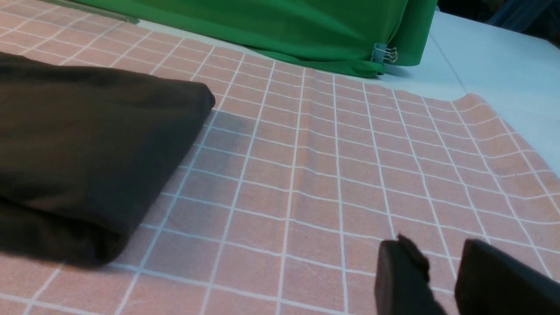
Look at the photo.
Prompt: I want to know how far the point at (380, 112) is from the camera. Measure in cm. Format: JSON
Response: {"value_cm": 55.1}

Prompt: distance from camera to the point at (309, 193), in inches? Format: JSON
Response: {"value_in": 14.8}

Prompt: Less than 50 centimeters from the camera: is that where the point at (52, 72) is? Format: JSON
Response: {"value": true}

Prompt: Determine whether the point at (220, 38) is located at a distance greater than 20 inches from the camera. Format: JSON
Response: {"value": true}

